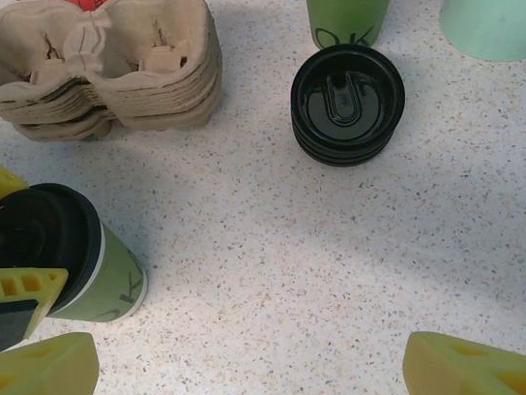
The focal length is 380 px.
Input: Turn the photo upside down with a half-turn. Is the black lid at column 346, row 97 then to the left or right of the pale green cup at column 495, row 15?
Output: Right
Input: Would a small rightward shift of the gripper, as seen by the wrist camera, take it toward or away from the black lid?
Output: Toward
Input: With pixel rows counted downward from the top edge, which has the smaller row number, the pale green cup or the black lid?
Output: The pale green cup
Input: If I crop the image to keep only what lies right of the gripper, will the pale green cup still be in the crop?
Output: Yes
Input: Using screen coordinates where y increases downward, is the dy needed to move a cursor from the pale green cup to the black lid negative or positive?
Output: Positive
